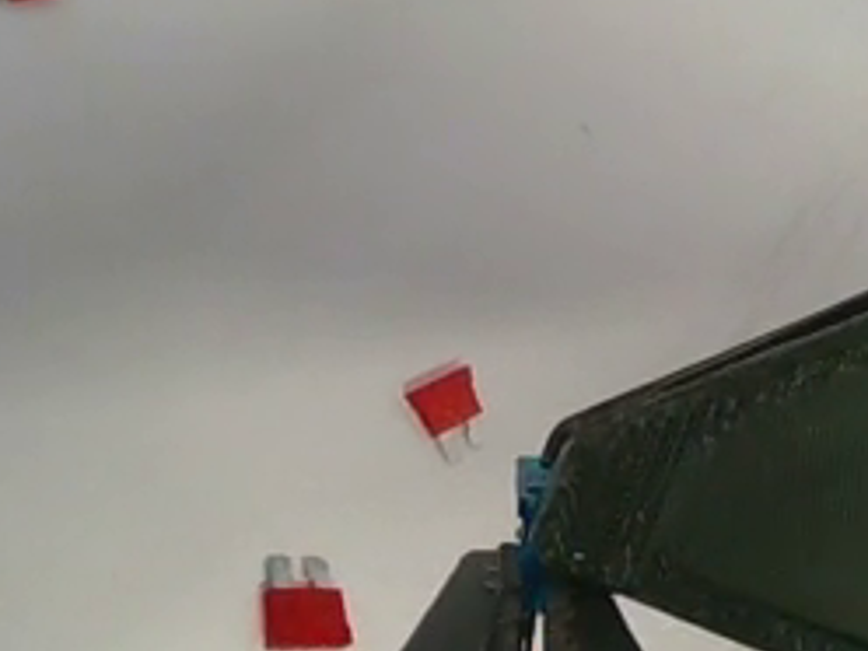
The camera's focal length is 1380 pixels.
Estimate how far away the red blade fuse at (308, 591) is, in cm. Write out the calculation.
Real size ~ 1.9 cm
Edge pixels: (308, 558), (308, 649)
Size in pixels = 649 - 558 = 91 px
Distance from the camera = focal length * real size / size in pixels = 1380 * 1.9 / 91 = 28.8 cm
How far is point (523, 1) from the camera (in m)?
0.396
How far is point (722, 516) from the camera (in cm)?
12.4
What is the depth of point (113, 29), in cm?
29.6
